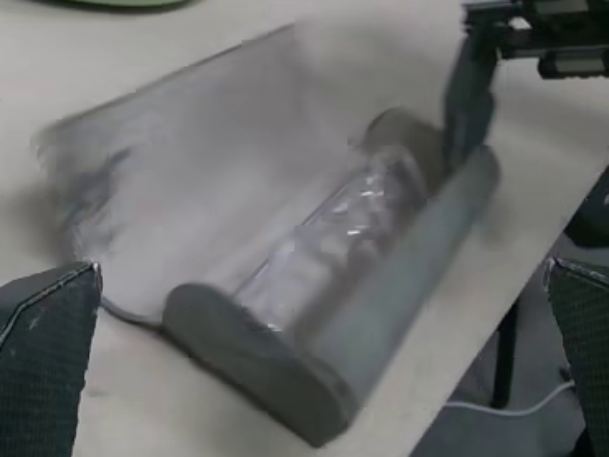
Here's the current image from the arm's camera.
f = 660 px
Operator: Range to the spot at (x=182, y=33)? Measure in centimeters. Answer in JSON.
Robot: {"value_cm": 30.6}
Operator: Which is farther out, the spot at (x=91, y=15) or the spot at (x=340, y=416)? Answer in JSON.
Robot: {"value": "spot at (x=91, y=15)"}
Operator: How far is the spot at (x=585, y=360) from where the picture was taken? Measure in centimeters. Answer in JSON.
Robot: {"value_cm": 9.4}
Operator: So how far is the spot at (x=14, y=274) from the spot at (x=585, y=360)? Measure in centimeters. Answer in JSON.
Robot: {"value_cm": 12.8}
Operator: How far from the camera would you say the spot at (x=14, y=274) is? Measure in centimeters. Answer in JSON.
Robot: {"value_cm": 15.6}
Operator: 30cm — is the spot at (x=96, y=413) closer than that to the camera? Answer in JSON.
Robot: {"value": true}
